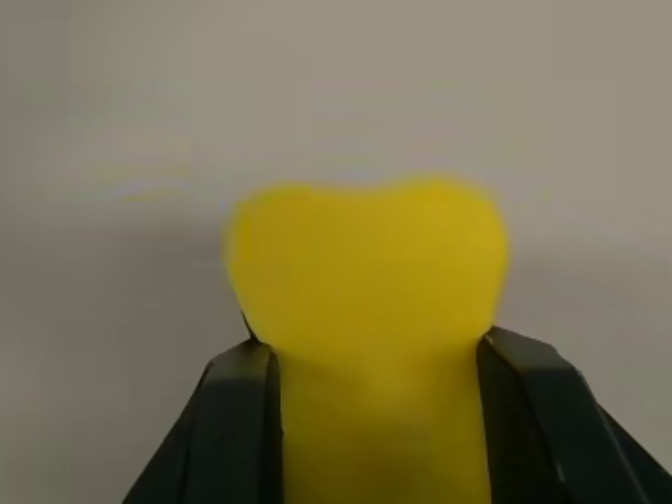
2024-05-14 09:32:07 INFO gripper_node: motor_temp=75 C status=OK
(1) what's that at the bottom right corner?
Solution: a dark gripper finger
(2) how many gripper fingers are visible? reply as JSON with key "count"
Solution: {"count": 2}
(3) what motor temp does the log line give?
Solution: 75 C
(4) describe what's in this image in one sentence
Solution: A yellow object with a wider, rounded top sits between two dark gripper fingers in front of a plain, blurry greyish background.
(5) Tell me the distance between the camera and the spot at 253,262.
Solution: Roughly 9.7cm.
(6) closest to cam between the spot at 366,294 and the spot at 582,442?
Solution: The spot at 582,442.
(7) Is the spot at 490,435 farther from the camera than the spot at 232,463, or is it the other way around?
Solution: The spot at 490,435.
